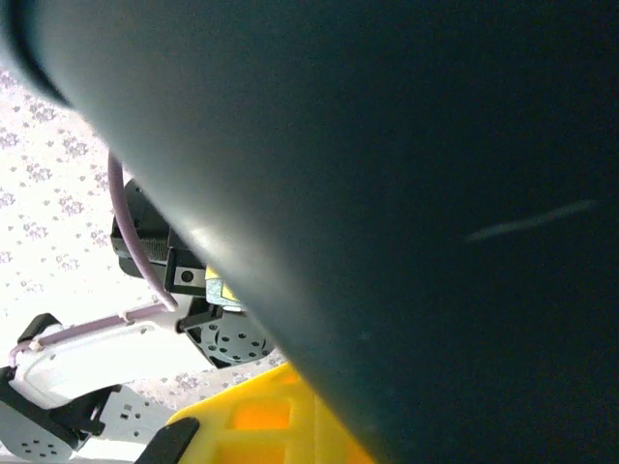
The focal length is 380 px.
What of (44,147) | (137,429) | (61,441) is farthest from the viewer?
(44,147)

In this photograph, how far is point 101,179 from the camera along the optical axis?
2.449 feet

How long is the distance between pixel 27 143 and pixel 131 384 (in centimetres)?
52.8

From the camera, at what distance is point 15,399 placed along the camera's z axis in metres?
0.332

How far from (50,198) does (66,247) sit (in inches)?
4.01

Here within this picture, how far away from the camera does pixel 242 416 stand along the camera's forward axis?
7.2 cm

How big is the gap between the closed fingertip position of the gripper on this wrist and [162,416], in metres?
0.438

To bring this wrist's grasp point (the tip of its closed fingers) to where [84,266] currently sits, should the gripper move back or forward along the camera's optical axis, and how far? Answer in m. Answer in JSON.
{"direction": "forward", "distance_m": 0.666}

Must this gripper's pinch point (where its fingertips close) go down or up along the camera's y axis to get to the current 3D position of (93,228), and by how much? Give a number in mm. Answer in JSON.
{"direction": "up", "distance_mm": 43}

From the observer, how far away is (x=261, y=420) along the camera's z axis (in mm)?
74

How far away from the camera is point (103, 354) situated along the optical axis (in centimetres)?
31.9

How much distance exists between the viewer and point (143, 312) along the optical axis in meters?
0.327

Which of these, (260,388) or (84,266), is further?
(84,266)

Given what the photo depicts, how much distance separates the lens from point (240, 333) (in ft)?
0.958

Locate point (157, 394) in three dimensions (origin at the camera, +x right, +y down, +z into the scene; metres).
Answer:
(-0.328, 0.347, 0.799)

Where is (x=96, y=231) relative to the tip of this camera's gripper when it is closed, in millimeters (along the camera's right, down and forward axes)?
(-433, -37, 662)

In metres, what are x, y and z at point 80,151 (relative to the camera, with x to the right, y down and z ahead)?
(-0.454, -0.160, 0.738)

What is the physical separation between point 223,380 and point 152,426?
387 mm

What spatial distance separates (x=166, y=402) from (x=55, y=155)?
0.557 metres

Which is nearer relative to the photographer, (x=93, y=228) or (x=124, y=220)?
(x=124, y=220)

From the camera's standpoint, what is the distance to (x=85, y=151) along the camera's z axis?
739 millimetres

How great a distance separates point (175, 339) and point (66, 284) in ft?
1.954

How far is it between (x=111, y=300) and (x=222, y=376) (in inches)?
11.06

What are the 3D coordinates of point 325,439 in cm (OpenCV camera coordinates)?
(0.2, 3.2, 5.8)

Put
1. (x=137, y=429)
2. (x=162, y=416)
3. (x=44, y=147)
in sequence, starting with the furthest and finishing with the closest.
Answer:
1. (x=44, y=147)
2. (x=162, y=416)
3. (x=137, y=429)

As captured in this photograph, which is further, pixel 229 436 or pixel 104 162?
pixel 104 162

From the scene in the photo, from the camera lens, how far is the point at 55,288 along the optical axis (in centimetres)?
75.8
